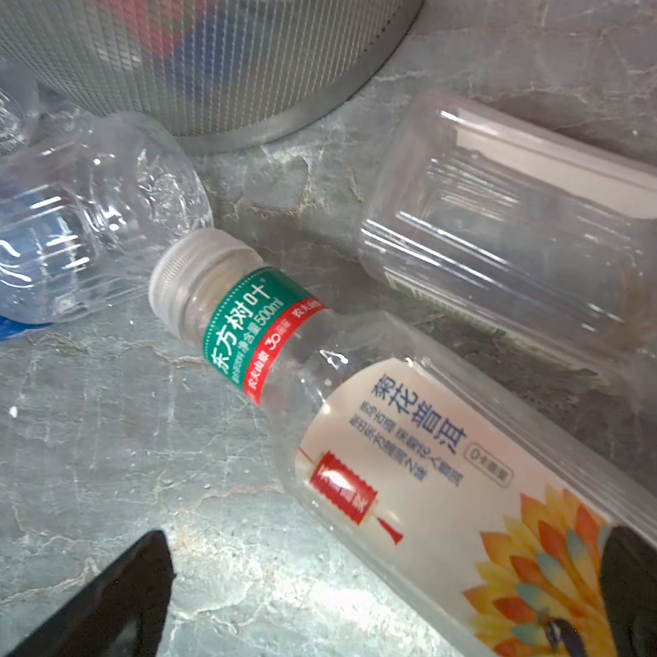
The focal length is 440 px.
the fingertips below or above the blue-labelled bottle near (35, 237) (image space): below
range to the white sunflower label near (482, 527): 10.8 cm
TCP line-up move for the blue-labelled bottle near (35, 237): left 11.9 cm; up 3.7 cm
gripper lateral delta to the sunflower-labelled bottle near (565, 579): right 4.4 cm
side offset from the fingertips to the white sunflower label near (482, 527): right 2.6 cm
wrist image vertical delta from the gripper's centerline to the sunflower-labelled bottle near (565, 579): down 1.2 cm
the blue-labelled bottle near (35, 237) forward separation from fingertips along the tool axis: 8.8 cm
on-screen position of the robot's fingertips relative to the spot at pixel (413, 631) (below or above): above
